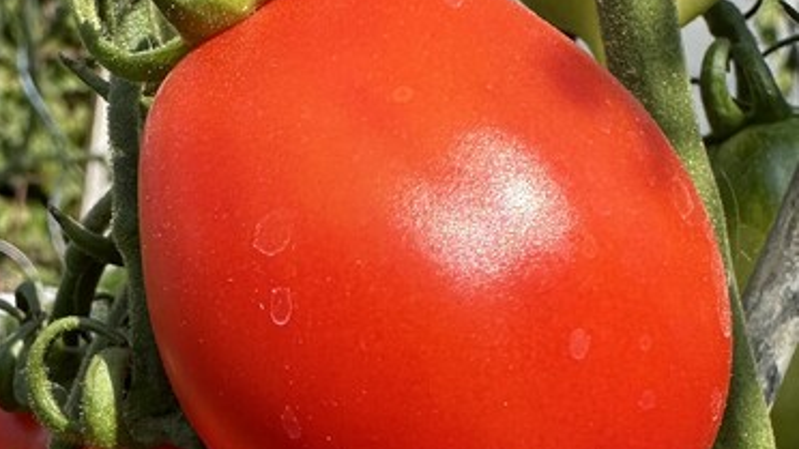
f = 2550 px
- Which is the more distant of the large red tomato at (439, 286) and the green calyx at (744, 76)?
- The green calyx.
